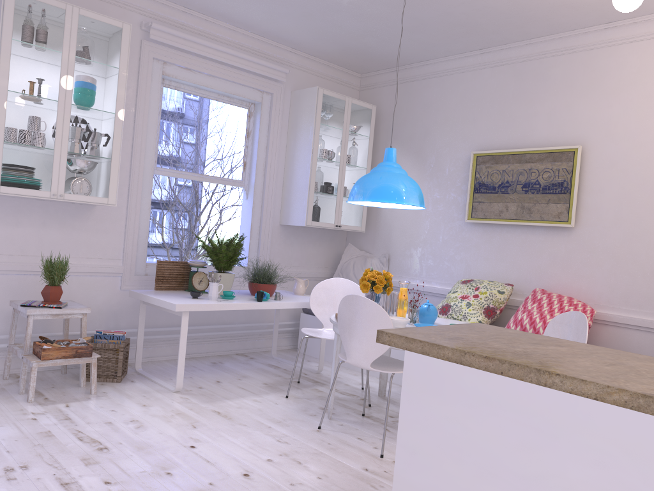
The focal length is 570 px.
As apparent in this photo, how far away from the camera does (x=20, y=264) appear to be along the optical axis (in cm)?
401

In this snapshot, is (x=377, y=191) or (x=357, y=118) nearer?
(x=377, y=191)

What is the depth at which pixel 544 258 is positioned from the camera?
15.0ft

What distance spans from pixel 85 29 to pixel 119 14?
63 centimetres

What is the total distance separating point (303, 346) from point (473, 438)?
3.92m

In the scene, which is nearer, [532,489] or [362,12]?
[532,489]

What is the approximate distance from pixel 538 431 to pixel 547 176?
3.38m

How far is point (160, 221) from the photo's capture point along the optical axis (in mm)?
8314

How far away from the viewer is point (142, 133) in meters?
4.57

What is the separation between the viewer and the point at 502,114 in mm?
4918

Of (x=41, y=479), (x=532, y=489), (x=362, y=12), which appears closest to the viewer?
(x=532, y=489)

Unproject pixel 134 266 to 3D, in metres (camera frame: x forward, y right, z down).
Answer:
(4.61, -1.57, 0.17)

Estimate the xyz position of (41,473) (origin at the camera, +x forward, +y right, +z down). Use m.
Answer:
(2.50, -1.26, 1.01)

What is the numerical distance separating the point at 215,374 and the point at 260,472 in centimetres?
183

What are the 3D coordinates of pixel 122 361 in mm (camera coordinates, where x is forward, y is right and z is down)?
(3993, -1443, 817)

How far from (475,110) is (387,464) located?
337 cm

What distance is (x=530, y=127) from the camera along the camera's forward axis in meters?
4.72

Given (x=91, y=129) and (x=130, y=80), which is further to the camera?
(x=130, y=80)

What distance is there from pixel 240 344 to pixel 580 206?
3.19 metres

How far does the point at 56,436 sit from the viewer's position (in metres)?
2.92

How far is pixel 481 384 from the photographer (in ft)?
5.51

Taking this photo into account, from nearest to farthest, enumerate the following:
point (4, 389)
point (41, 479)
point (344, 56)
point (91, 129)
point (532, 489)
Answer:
point (532, 489)
point (41, 479)
point (4, 389)
point (91, 129)
point (344, 56)

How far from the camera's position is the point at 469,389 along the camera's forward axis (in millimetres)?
1708
